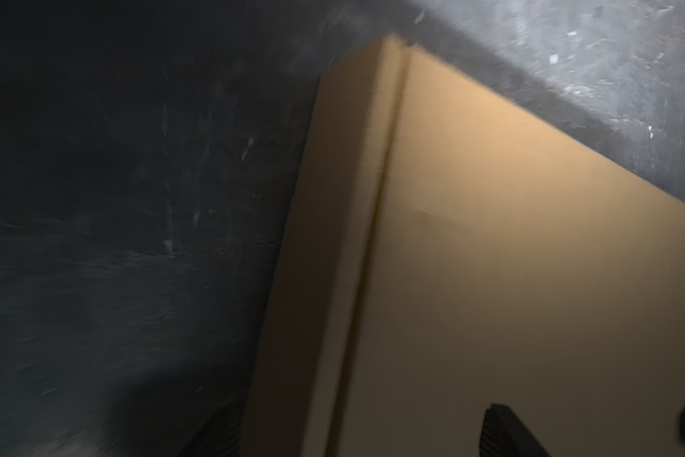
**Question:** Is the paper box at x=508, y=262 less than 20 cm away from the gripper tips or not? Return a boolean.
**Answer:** true

